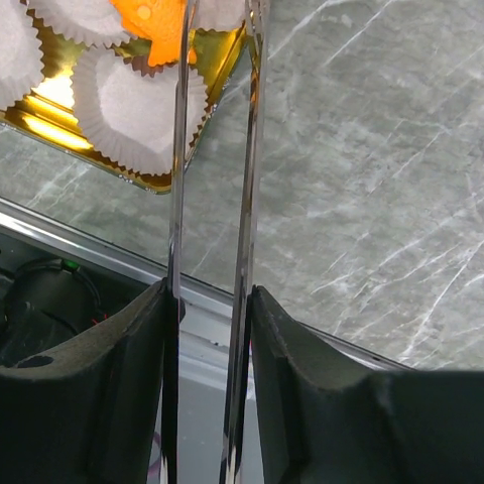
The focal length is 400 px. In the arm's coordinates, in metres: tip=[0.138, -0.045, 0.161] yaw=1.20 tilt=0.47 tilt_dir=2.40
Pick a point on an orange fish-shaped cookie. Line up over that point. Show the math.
Orange fish-shaped cookie: pixel (154, 20)
Where the gripper would land: (181, 177)
Gap right in the image ≈ -0.013 m
Gap up in the image ≈ 0.098 m
Image right, in the arm's axes = (cos(yaw), sin(yaw)) = (cos(1.20), sin(1.20)) = (0.362, 0.932)
Image up, in the arm's axes = (-sin(yaw), cos(yaw)) = (-0.932, 0.362)
Move = gap right × image right + gap up × image up = -0.013 × (0.362, 0.932) + 0.098 × (-0.932, 0.362) = (-0.096, 0.023) m
Goal = tip + move = (0.138, -0.045) + (-0.096, 0.023) = (0.042, -0.022) m
Length of the move = √((-0.096)² + 0.023²) = 0.099 m
Lined up to begin with (within 0.02 m)? 0.099 ≥ 0.02, so no
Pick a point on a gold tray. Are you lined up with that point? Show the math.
Gold tray: pixel (42, 115)
Where the gripper would land: (181, 177)
Gap right in the image ≈ -0.088 m
Gap up in the image ≈ 0.046 m
Image right, in the arm's axes = (cos(yaw), sin(yaw)) = (cos(1.20), sin(1.20)) = (0.362, 0.932)
Image up, in the arm's axes = (-sin(yaw), cos(yaw)) = (-0.932, 0.362)
Move = gap right × image right + gap up × image up = -0.088 × (0.362, 0.932) + 0.046 × (-0.932, 0.362) = (-0.075, -0.065) m
Goal = tip + move = (0.138, -0.045) + (-0.075, -0.065) = (0.063, -0.110) m
Length of the move = √((-0.075)² + (-0.065)²) = 0.099 m
Lined up (within 0.02 m)? 0.099 ≥ 0.02, so no
